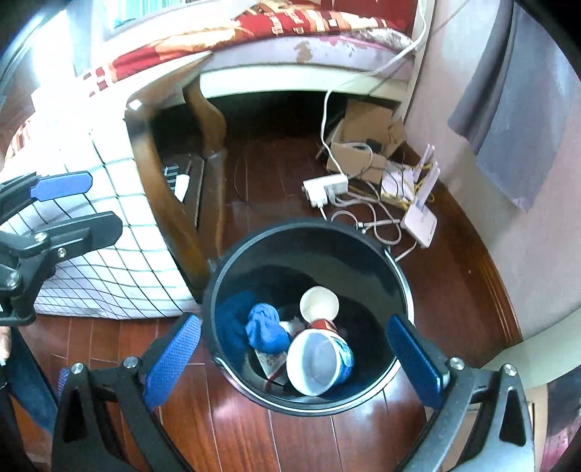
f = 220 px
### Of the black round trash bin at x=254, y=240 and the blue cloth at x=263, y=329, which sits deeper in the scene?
the blue cloth

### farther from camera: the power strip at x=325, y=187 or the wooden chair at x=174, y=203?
the power strip

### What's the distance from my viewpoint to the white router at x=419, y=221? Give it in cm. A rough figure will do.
approx. 59 cm

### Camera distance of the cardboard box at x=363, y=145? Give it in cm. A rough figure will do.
approx. 65 cm

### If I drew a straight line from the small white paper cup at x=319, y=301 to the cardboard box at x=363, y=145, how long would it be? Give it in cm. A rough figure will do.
approx. 54 cm

